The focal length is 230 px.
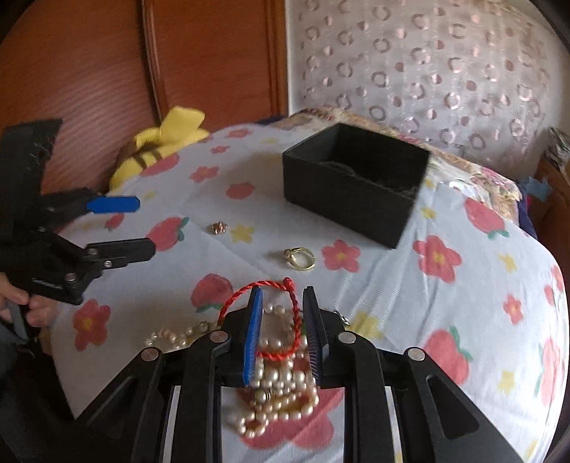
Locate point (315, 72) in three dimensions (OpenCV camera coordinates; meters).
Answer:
(0.284, -1.492, 1.750)

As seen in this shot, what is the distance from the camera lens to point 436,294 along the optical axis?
0.15 m

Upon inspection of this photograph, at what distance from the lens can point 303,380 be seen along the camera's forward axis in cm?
10.9

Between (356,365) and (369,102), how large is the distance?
212.5cm

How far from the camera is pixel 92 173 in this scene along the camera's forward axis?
1.869 feet

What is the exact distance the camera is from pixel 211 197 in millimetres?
258

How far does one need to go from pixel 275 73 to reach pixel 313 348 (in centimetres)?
137.4

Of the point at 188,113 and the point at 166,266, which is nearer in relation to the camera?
the point at 166,266

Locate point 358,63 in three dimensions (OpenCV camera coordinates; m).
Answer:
(0.629, -1.435, 1.482)

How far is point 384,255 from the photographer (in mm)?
186

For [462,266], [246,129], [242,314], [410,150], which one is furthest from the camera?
[246,129]

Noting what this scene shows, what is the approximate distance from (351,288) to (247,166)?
0.724 feet

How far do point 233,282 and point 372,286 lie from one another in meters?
0.11

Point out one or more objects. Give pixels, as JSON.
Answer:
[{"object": "loose cream pearl strand", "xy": [280, 387]}, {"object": "twisted red cord bracelet", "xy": [284, 321]}]

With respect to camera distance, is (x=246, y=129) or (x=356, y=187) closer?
(x=356, y=187)

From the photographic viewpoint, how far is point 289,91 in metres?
2.02

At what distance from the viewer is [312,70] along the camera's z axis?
1.75 metres

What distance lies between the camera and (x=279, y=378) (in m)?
0.11
